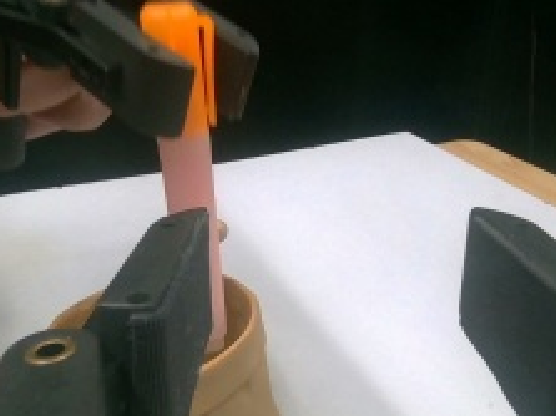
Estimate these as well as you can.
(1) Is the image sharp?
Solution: No, it's somewhat blurry
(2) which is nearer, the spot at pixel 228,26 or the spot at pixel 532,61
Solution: spot at pixel 228,26
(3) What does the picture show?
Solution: A black gripper holds an orange and pink pen-like object upright in a tan cup on a white surface, with another pair of black gripper jaws in the foreground.
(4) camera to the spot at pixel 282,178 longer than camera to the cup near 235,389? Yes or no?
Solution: Yes.
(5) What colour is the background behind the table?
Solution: Black
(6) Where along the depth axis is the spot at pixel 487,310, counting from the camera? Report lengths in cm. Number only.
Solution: 9.1
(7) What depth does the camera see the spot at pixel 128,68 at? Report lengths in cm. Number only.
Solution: 14.0
